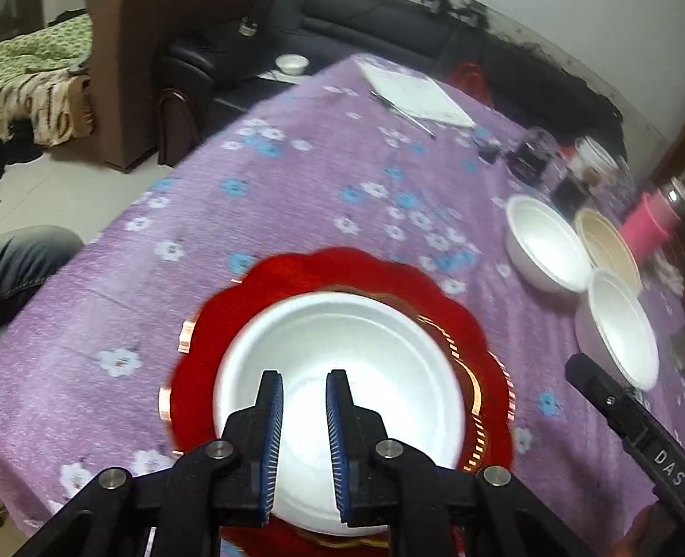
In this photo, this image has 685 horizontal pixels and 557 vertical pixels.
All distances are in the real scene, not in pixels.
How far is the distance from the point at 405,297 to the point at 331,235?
0.099m

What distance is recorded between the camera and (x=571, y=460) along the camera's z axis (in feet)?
0.782

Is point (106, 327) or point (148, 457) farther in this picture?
point (106, 327)

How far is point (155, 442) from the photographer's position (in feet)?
0.531

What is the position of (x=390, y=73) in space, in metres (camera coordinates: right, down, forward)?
(0.106, -0.408, 0.622)

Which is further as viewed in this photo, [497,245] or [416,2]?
[416,2]

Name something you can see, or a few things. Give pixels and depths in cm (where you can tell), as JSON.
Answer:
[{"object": "beige bowl", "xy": [608, 247]}, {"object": "table", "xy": [204, 235], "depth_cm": 26.0}, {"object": "white bowl", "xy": [392, 391], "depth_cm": 19.1}, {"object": "red plate", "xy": [320, 278], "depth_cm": 22.1}]

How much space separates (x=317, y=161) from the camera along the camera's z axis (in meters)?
0.363

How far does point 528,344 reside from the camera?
301 mm

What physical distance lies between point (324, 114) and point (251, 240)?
24.9 centimetres

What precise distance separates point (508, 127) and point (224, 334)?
71.0 centimetres

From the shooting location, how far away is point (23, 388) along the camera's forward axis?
0.476ft

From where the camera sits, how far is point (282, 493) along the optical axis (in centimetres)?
13.8

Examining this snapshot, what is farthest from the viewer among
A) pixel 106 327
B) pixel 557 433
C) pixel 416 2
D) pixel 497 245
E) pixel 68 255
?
pixel 416 2

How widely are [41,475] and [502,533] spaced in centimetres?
22.2

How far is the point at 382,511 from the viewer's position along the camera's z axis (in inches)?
2.54

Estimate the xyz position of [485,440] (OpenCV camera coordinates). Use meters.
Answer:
(0.094, 0.102, 0.198)

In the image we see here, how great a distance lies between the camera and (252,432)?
0.084 m
